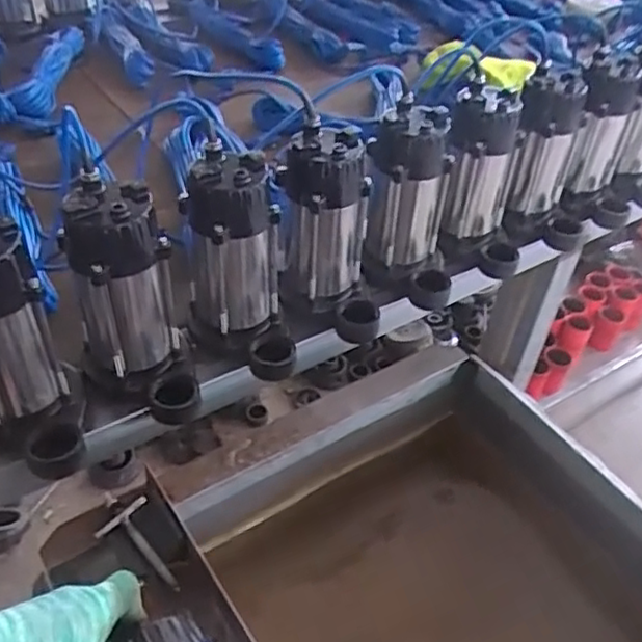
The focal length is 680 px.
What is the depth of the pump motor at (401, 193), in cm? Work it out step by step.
Edge pixels: (409, 94), (402, 290)
Physical size ≈ 25.6 cm
Size in the image = √((409 - 402)² + (290 - 94)²) = 196 px
Distance from the camera = focal length × physical size / size in the image = 680 × 25.6 / 196 = 88.8 cm
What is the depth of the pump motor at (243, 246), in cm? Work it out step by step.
Edge pixels: (237, 153), (262, 379)
Physical size ≈ 26.0 cm
Size in the image = √((262 - 237)² + (379 - 153)²) = 227 px
Distance from the camera = focal length × physical size / size in the image = 680 × 26.0 / 227 = 77.9 cm
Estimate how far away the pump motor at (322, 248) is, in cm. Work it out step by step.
Edge pixels: (346, 127), (351, 342)
Physical size ≈ 26.1 cm
Size in the image = √((351 - 346)² + (342 - 127)²) = 215 px
Distance from the camera = focal length × physical size / size in the image = 680 × 26.1 / 215 = 82.5 cm
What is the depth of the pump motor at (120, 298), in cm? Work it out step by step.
Edge pixels: (96, 172), (138, 400)
Physical size ≈ 24.6 cm
Size in the image = √((138 - 96)² + (400 - 172)²) = 232 px
Distance from the camera = focal length × physical size / size in the image = 680 × 24.6 / 232 = 72.1 cm
